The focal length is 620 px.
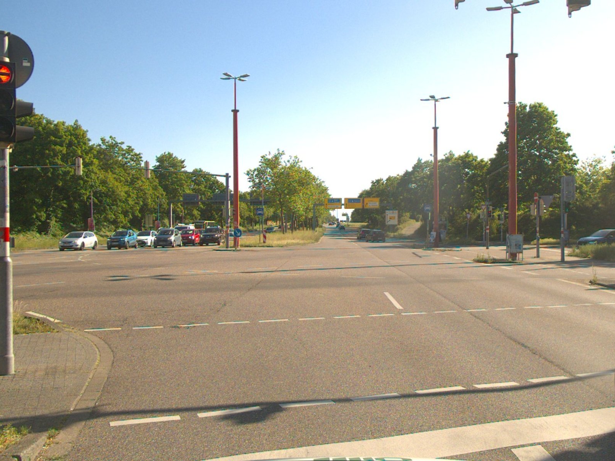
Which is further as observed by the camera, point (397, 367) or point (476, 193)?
point (476, 193)

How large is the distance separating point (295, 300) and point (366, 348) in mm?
5158

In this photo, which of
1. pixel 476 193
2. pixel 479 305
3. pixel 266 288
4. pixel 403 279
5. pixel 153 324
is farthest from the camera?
pixel 476 193

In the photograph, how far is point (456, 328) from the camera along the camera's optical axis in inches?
392

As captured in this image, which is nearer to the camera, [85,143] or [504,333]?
[504,333]

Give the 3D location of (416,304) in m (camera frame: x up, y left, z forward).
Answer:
(-1.48, -2.26, 12.88)

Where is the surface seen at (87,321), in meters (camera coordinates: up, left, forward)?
(-1.48, 3.76, 10.76)

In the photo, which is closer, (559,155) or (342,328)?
(342,328)

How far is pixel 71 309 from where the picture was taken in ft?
40.0

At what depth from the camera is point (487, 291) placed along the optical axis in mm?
15520

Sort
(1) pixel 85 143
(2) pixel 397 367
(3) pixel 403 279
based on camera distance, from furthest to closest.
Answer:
1. (1) pixel 85 143
2. (3) pixel 403 279
3. (2) pixel 397 367

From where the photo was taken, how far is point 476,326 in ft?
33.1

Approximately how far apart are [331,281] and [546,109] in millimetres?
55016

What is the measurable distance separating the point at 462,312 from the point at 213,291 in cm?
645

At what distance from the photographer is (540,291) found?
15.5 meters

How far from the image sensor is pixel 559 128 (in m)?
67.6

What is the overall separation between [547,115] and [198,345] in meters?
62.4

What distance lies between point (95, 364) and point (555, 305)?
9.40m

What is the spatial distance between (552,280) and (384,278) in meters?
5.05

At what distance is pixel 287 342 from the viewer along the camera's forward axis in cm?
873

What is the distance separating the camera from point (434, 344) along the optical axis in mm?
8487

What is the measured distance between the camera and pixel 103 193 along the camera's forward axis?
75.9m

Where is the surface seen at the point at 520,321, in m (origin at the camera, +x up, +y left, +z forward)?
(-1.52, -3.74, 10.78)
